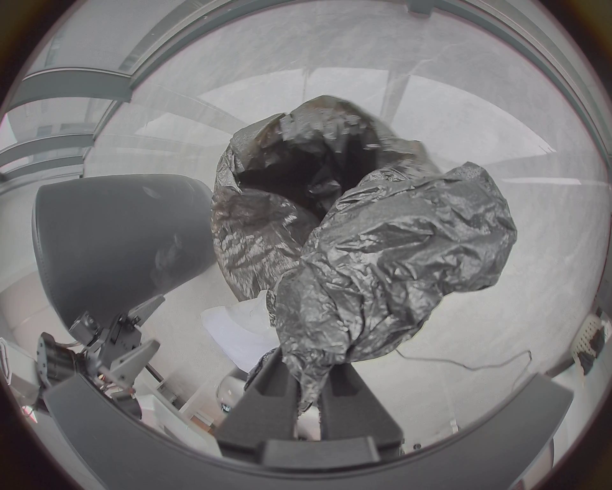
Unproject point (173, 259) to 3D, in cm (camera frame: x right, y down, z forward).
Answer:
(-29.6, 3.1, 31.1)

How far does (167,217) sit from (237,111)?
335 mm

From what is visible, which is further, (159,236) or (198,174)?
(198,174)

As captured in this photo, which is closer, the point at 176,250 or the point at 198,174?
the point at 176,250

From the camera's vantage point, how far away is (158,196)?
0.915 feet

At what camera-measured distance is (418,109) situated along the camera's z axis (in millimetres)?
250

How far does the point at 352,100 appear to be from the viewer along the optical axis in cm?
28.6

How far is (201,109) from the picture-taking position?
38.1cm

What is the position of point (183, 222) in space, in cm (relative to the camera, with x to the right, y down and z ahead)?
(-28.5, -5.3, 33.3)

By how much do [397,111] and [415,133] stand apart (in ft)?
0.204

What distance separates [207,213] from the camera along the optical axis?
40.4 cm

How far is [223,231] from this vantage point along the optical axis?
0.173m

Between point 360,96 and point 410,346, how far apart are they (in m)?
0.687

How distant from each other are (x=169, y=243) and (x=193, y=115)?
44.9cm

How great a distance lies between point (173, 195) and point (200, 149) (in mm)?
214

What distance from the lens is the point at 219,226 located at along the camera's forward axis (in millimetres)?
170

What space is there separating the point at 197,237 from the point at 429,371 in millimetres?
860

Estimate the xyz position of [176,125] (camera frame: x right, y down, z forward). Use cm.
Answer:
(-47.2, -44.0, 42.1)

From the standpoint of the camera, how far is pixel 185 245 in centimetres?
34.0

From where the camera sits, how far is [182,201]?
0.337 m
